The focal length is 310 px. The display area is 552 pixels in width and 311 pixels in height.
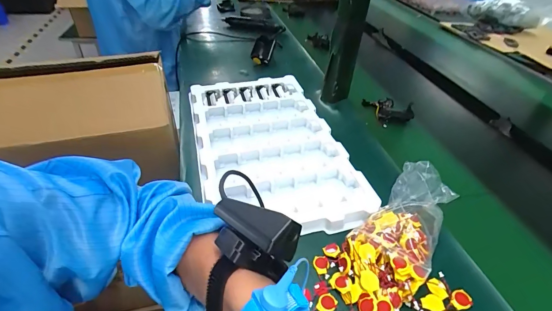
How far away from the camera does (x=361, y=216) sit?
43.1 centimetres

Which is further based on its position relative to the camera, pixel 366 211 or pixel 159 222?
pixel 366 211

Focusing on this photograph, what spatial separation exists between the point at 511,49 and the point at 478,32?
12.1cm

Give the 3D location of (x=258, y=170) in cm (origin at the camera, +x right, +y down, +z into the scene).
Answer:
(-2.7, 2.4, 49.6)

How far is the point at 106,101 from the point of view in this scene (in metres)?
0.612

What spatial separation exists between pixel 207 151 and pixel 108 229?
0.259 m

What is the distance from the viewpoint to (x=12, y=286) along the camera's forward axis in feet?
0.713

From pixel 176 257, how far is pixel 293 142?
1.091ft

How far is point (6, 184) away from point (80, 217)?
0.058m

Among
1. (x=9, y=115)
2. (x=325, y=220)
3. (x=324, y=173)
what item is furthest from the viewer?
(x=9, y=115)

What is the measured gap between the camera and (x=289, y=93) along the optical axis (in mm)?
673

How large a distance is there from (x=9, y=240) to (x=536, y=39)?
1441 millimetres

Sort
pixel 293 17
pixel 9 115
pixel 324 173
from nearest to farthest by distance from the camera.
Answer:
pixel 324 173
pixel 9 115
pixel 293 17

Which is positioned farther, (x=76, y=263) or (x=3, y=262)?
(x=76, y=263)

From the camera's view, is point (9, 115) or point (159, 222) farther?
point (9, 115)

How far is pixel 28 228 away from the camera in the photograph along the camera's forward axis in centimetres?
22.9

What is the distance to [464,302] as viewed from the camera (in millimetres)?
352

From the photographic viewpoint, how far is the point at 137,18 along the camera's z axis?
1.101 meters

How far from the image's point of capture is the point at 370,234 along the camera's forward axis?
38.9cm

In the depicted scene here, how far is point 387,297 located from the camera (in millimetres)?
343

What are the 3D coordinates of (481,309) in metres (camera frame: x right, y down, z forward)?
(0.232, 0.174, 0.350)

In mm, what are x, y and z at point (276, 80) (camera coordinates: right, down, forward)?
(1, -173, 715)

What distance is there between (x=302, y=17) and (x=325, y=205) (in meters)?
0.959
